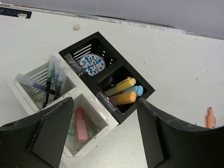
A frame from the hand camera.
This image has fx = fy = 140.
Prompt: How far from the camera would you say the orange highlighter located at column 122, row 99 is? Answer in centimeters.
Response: 28.1 cm from the camera.

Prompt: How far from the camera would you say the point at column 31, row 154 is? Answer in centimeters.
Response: 7.4 cm from the camera.

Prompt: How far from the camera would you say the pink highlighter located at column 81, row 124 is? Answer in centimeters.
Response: 28.8 cm from the camera.

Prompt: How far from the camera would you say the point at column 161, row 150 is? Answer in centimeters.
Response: 7.7 cm from the camera.

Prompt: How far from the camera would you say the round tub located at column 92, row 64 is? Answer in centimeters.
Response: 32.2 cm from the camera.

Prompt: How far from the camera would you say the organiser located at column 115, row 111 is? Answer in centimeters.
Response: 25.2 cm from the camera.

